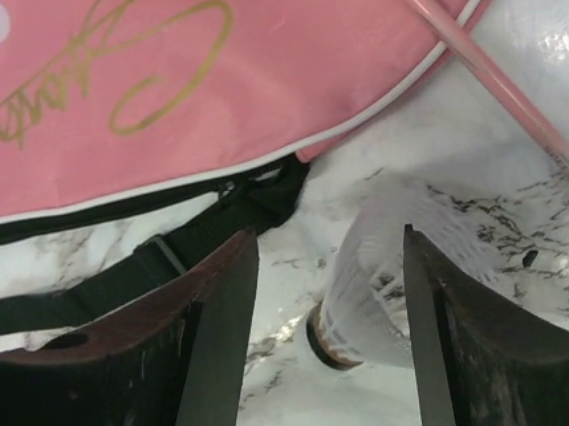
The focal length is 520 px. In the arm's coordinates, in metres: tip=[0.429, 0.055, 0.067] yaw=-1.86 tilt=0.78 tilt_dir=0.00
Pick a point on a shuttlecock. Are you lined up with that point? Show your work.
Shuttlecock: pixel (357, 325)
Going straight down, the gripper lands at: (367, 214)
Error right in the image ≈ 0.002 m
Error up in the image ≈ -0.033 m
Image right, in the arm's axes = (cos(yaw), sin(yaw)) = (cos(-1.86), sin(-1.86)) = (-0.285, -0.958)
Image up, in the arm's axes = (-sin(yaw), cos(yaw)) = (0.958, -0.285)
Move = error right × image right + error up × image up = 0.002 × (-0.285, -0.958) + (-0.033) × (0.958, -0.285) = (-0.032, 0.007) m
Target = tip + move = (0.429, 0.055) + (-0.032, 0.007) = (0.397, 0.062) m
Length of the move = √((-0.032)² + 0.007²) = 0.033 m
Lined up (within 0.02 m)? 0.033 ≥ 0.02, so no
